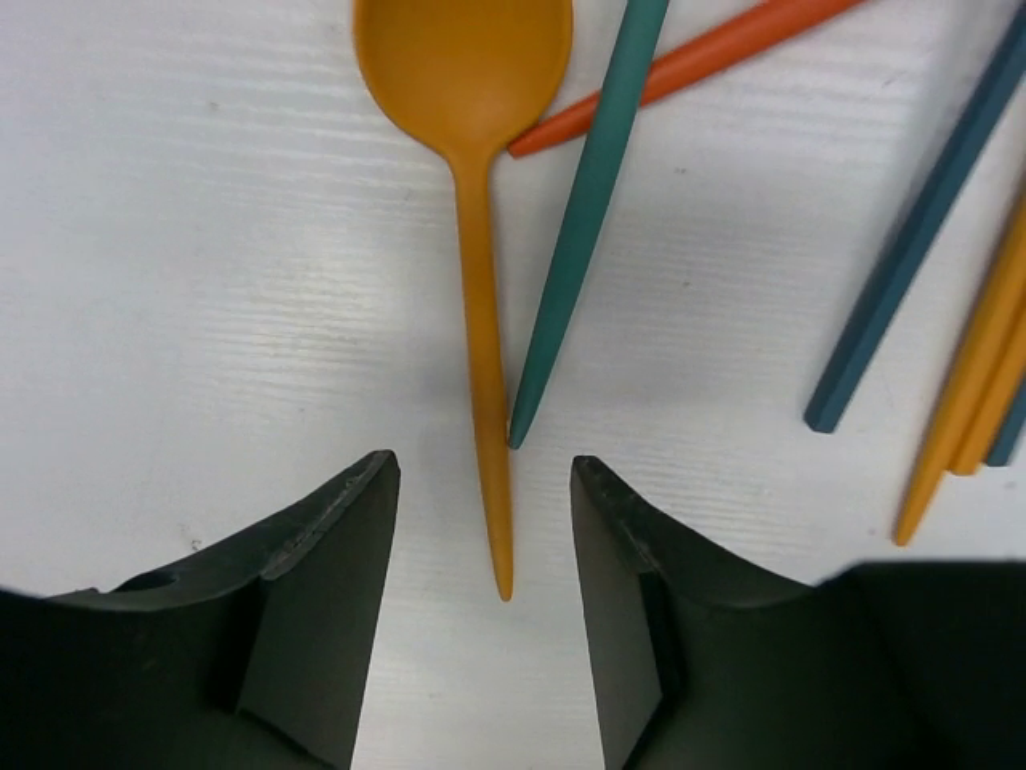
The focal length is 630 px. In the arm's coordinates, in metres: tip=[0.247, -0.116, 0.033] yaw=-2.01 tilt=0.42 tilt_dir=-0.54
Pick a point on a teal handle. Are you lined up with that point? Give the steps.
Teal handle: at (603, 151)
Going straight down, the gripper lands at: (483, 431)
Gap right in the picture ≈ 0.026 m
Gap up in the picture ≈ 0.069 m
Picture right, in the arm's axes = (cos(yaw), sin(yaw)) = (cos(-2.01), sin(-2.01)) = (-0.425, -0.905)
Picture up, in the arm's axes = (-sin(yaw), cos(yaw)) = (0.905, -0.425)
Move = gap right × picture right + gap up × picture up = 0.026 × (-0.425, -0.905) + 0.069 × (0.905, -0.425) = (0.051, -0.053) m
New position = tip + move = (0.247, -0.116) + (0.051, -0.053) = (0.298, -0.169) m
Length of the move = √(0.051² + (-0.053)²) = 0.074 m
Lined up (within 0.02 m)? 0.074 ≥ 0.02, so no
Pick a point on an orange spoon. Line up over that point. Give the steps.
Orange spoon: at (460, 72)
Going straight down, the gripper lands at: (483, 431)
Gap right in the picture ≈ -0.003 m
Gap up in the picture ≈ 0.084 m
Picture right, in the arm's axes = (cos(yaw), sin(yaw)) = (cos(-2.01), sin(-2.01)) = (-0.425, -0.905)
Picture up, in the arm's axes = (-sin(yaw), cos(yaw)) = (0.905, -0.425)
Move = gap right × picture right + gap up × picture up = -0.003 × (-0.425, -0.905) + 0.084 × (0.905, -0.425) = (0.077, -0.033) m
New position = tip + move = (0.247, -0.116) + (0.077, -0.033) = (0.324, -0.149) m
Length of the move = √(0.077² + (-0.033)²) = 0.084 m
Lined up before the move (within 0.02 m)? 0.084 ≥ 0.02, so no
